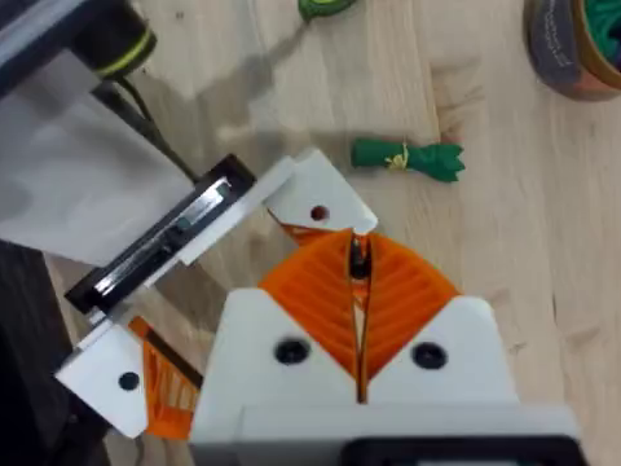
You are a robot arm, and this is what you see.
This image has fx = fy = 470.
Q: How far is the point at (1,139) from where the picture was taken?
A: The camera is 0.139 meters from the point at (1,139).
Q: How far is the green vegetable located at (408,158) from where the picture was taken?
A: The camera is 0.402 meters from the green vegetable located at (408,158).
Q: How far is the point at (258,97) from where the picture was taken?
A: The camera is 0.406 meters from the point at (258,97).
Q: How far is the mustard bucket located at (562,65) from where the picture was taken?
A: The camera is 0.367 meters from the mustard bucket located at (562,65).
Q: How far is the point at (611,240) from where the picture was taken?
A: The camera is 0.446 meters from the point at (611,240).
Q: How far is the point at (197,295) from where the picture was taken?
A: The camera is 0.436 meters from the point at (197,295).
